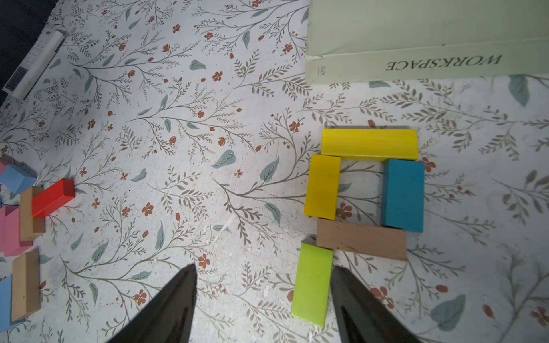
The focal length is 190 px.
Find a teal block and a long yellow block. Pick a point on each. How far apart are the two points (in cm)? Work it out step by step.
Teal block: at (403, 194), depth ≈ 17.8 cm
Long yellow block: at (369, 144), depth ≈ 19.7 cm
Offset in the image plane ≈ 5.0 cm
Depth offset = 19.7 - 17.8 = 1.9 cm
Total distance = √(offset in the image plane² + depth offset²) = √(5.0² + 1.9²) = 5.3 cm
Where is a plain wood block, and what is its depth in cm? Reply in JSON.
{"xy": [361, 242], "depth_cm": 17.6}
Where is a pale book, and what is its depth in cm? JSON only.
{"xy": [415, 27], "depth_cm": 18.9}
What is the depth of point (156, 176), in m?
0.266
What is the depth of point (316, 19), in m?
0.220
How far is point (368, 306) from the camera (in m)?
0.071
